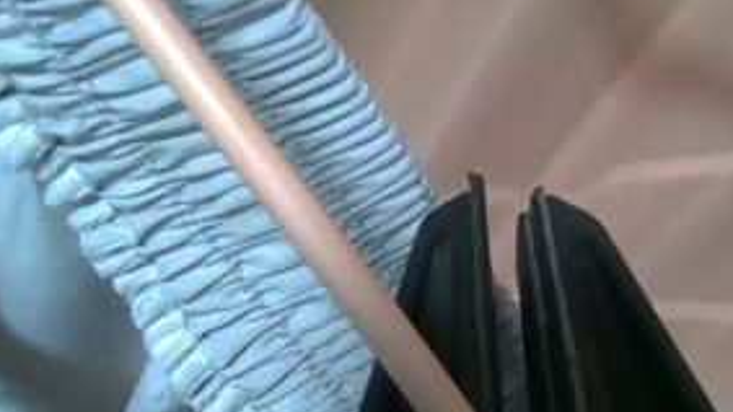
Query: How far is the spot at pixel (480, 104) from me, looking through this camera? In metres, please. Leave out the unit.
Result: 0.693
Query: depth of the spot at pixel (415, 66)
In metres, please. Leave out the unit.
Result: 0.706
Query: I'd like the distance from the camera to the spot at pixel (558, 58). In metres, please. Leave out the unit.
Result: 0.636
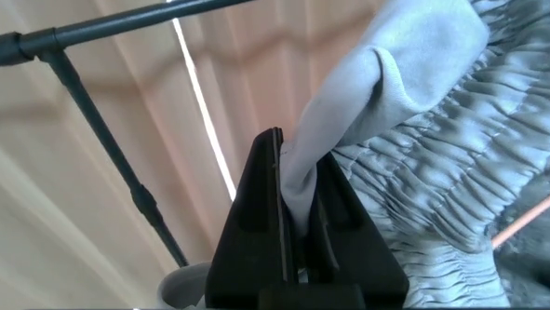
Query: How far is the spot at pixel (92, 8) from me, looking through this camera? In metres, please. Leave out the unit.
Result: 0.528
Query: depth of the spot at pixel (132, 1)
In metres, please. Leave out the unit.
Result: 0.527
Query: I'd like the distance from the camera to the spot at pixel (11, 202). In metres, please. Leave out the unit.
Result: 0.718
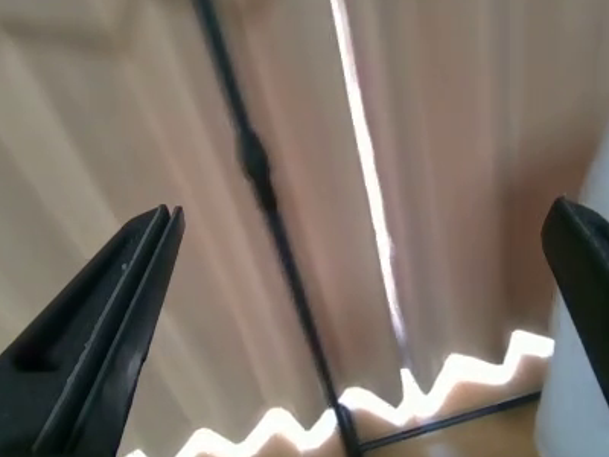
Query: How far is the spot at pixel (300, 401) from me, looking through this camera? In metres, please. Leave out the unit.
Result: 1.161
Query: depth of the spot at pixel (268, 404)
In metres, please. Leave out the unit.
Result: 1.225
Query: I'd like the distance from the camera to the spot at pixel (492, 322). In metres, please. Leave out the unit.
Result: 1.133
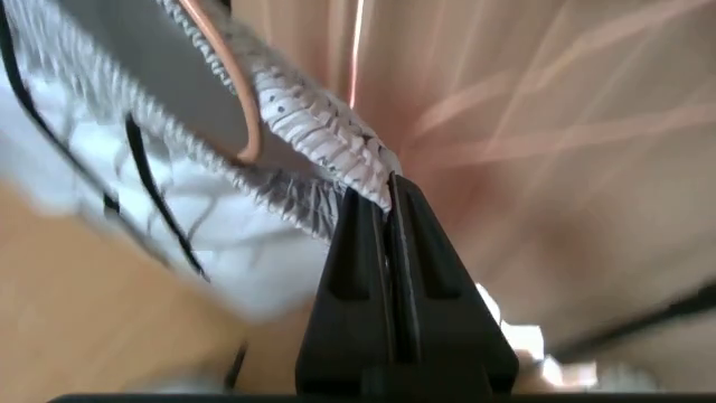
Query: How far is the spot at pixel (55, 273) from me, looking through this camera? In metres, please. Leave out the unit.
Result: 1.088
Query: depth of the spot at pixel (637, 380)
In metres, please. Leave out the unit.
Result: 0.724
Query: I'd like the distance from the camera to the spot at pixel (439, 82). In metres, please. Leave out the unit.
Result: 0.644
